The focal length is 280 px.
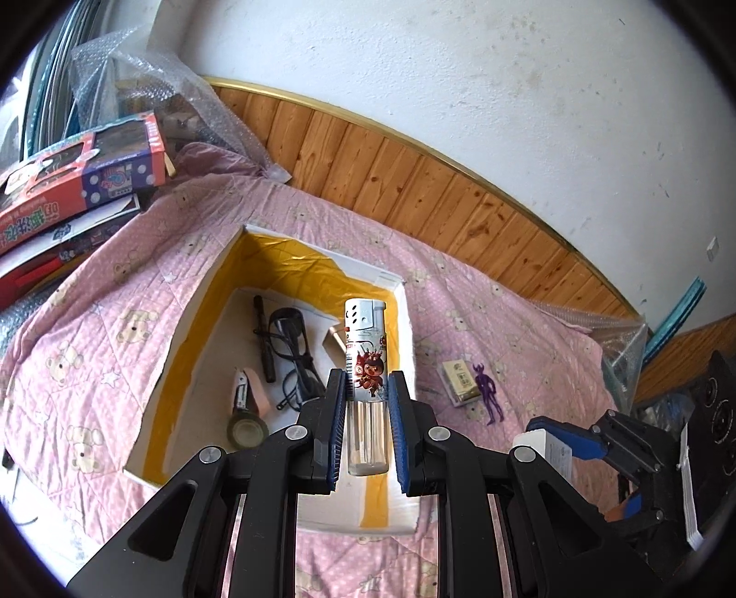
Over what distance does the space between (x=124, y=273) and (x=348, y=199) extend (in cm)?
53.8

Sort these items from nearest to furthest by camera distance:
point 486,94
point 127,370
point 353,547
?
point 353,547
point 127,370
point 486,94

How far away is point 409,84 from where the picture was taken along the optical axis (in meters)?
0.473

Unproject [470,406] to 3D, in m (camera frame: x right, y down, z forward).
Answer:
(0.177, 0.168, 0.429)

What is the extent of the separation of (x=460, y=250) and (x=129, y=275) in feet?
2.451

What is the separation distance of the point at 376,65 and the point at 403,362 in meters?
0.599

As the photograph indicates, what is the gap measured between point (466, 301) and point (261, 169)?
600 mm

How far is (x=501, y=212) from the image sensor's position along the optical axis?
0.630 metres

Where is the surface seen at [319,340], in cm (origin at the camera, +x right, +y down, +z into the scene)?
(-6.4, 5.0, 40.3)

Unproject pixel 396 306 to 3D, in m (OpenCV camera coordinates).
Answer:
(0.042, 0.001, 0.369)

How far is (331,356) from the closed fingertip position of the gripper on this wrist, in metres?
0.261

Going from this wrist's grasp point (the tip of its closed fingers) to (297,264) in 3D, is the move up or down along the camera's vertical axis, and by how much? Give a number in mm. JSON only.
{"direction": "up", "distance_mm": 89}

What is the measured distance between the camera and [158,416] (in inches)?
7.19

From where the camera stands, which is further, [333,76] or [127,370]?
[333,76]

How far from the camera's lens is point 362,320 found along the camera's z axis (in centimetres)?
13.0

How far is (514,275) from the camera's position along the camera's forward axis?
74.2cm

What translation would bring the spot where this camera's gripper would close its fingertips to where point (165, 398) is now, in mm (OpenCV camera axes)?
(-180, 50, 71)

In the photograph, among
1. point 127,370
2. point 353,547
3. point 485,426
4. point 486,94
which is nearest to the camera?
point 353,547

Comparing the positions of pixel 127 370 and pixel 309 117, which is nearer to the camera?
pixel 127 370

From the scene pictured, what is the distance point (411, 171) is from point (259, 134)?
15.46 inches

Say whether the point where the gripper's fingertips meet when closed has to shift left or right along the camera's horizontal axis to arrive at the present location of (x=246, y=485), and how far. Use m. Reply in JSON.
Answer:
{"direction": "left", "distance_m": 0.032}

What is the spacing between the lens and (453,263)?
0.718 metres

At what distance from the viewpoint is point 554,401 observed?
1.709 feet

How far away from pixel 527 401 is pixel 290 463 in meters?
0.574

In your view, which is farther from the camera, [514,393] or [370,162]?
[370,162]

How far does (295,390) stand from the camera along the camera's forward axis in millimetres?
325

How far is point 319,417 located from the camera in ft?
0.278
